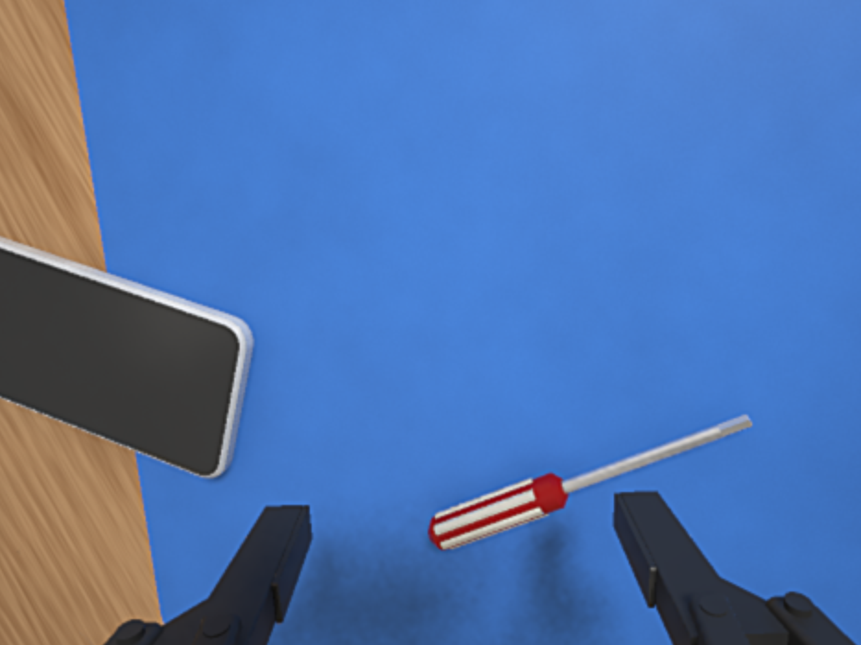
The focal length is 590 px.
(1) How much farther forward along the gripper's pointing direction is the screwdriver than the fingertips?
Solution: roughly 6.0 centimeters
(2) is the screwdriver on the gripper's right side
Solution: yes
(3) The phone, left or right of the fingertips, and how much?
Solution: left 15.3 centimeters
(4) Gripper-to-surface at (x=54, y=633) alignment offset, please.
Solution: left 20.2 centimeters, down 15.0 centimeters
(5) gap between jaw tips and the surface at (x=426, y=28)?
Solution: roughly 15.6 centimeters
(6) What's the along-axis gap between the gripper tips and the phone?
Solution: roughly 11.1 centimeters
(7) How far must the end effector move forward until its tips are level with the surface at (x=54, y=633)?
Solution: roughly 12.6 centimeters
